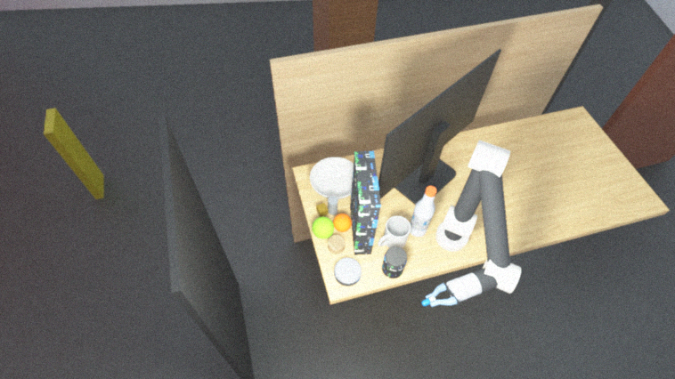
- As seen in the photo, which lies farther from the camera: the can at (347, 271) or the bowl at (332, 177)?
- the bowl
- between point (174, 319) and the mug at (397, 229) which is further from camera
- point (174, 319)
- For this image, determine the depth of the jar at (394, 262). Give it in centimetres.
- 128 centimetres
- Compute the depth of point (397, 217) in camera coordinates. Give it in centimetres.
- 139 centimetres
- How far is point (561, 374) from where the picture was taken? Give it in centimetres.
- 207 centimetres
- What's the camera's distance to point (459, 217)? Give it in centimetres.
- 130 centimetres
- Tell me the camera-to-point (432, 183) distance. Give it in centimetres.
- 155 centimetres
